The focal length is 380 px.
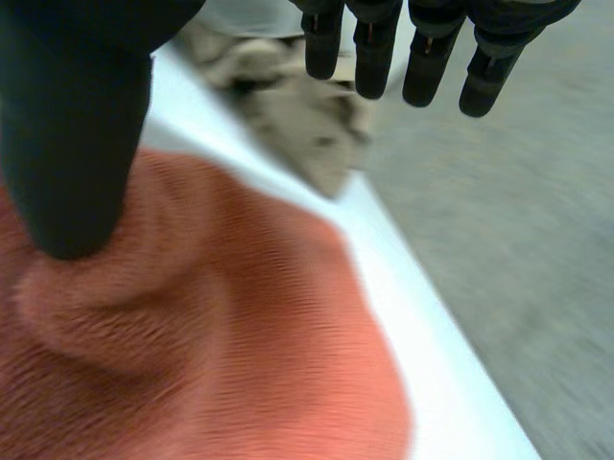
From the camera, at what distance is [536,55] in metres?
0.703

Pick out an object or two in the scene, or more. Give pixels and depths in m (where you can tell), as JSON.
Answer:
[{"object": "orange towel", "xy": [212, 346]}, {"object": "beige cloth", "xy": [289, 106], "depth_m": 0.444}]

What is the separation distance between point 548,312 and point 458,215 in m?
0.224

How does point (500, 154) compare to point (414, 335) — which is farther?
point (500, 154)

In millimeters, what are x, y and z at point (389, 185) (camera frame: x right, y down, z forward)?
(189, -92, 838)

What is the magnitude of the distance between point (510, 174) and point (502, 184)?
2.2 centimetres

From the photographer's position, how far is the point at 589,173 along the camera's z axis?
0.599 metres

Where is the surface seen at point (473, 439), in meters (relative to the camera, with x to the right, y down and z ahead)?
(0.183, 0.230, 0.404)

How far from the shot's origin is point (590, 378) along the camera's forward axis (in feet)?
1.753

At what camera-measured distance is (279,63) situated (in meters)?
0.408

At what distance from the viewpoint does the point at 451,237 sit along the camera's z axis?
717 mm

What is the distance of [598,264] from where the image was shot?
1.846ft

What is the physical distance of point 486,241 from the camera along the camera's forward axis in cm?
67.4

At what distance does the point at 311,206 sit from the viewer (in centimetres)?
50.1

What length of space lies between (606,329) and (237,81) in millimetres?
617

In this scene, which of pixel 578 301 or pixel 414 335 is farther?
pixel 578 301

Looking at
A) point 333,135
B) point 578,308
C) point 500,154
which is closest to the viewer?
point 333,135

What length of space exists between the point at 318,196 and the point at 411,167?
0.356m
